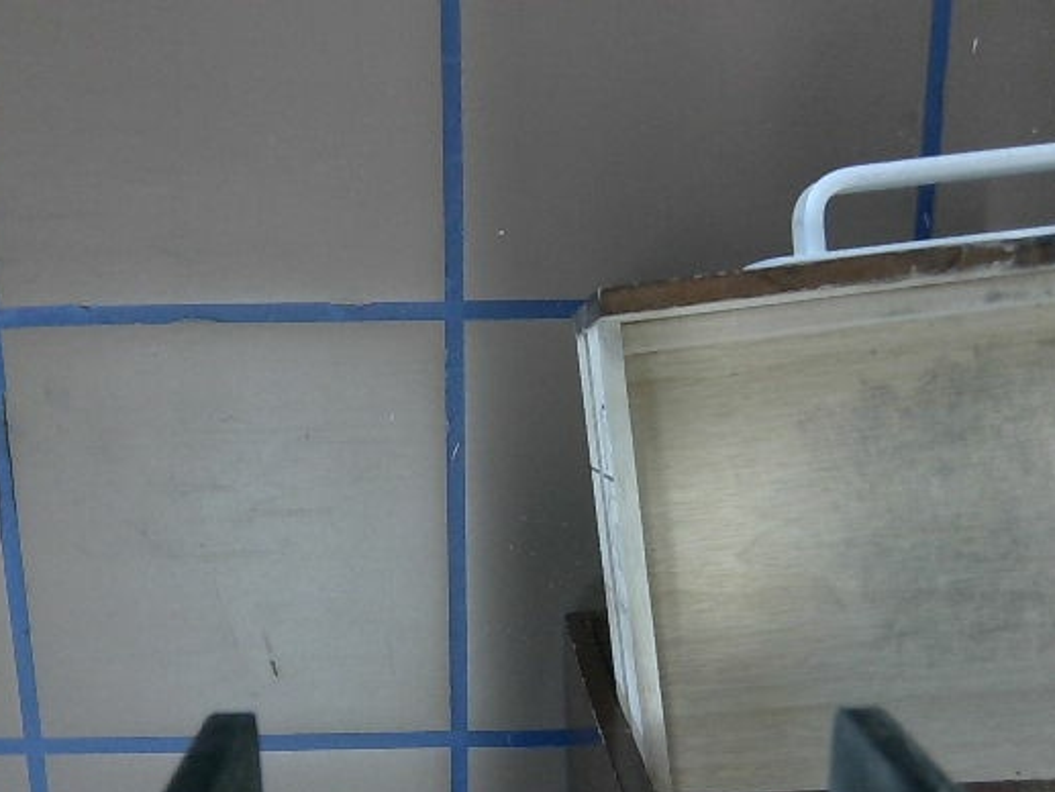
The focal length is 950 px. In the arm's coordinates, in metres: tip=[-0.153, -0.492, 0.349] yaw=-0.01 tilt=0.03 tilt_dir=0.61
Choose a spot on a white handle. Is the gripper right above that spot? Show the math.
White handle: pixel (1013, 162)
Spot straight below the gripper: (496, 437)
Offset right in the image ~ 0.185 m
Offset up in the image ~ 0.116 m
Image right, in the arm's axes = (cos(yaw), sin(yaw)) = (cos(-0.01), sin(-0.01)) = (1.000, -0.010)
Image up, in the arm's axes = (-sin(yaw), cos(yaw)) = (0.010, 1.000)
Move = offset right * image right + offset up * image up = 0.185 * (1.000, -0.010) + 0.116 * (0.010, 1.000) = (0.186, 0.114) m
New position = tip + move = (-0.153, -0.492) + (0.186, 0.114) = (0.033, -0.378) m
Length of the move = sqrt(0.186**2 + 0.114**2) = 0.218 m
Lined up (within 0.02 m)? 0.218 >= 0.02, so no
